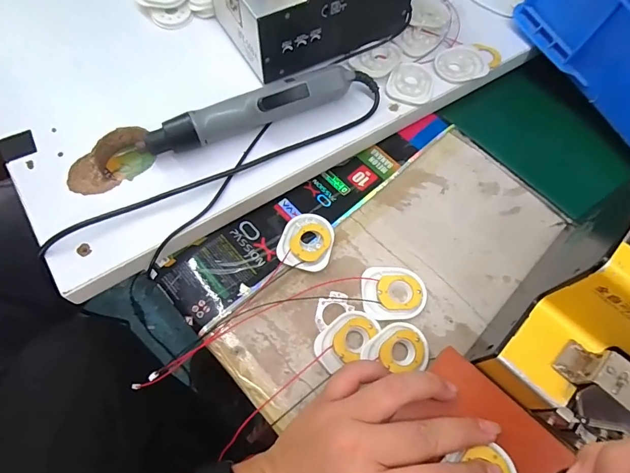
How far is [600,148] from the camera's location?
0.464 metres

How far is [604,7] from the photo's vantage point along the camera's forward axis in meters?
0.383

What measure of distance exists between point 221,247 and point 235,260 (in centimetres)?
1.9

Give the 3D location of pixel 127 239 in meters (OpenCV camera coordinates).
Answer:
(-0.164, 0.003, 0.343)

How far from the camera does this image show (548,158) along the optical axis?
0.505 metres

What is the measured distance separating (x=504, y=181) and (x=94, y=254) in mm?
401

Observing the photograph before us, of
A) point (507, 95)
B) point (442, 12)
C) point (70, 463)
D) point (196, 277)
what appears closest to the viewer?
point (196, 277)

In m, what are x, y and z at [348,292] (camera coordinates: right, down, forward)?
(0.031, 0.051, 0.358)

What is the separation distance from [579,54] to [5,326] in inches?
29.07

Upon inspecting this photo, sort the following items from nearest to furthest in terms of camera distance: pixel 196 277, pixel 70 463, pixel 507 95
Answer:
pixel 196 277 < pixel 70 463 < pixel 507 95

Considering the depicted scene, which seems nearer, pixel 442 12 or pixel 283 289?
pixel 283 289

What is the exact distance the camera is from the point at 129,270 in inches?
13.43

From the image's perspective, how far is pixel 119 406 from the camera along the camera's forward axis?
1.321 feet

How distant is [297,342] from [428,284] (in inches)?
5.22

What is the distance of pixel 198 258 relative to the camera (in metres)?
0.363

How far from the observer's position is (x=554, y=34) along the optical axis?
17.34 inches

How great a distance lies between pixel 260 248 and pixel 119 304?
84.1 cm

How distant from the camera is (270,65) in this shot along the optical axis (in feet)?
1.302

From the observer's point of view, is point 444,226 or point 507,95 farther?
point 507,95

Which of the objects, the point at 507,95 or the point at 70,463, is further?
the point at 507,95

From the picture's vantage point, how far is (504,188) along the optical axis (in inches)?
16.04

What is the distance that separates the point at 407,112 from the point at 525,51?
0.180 metres

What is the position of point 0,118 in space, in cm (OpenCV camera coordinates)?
(-33.4, -12.5, 41.6)
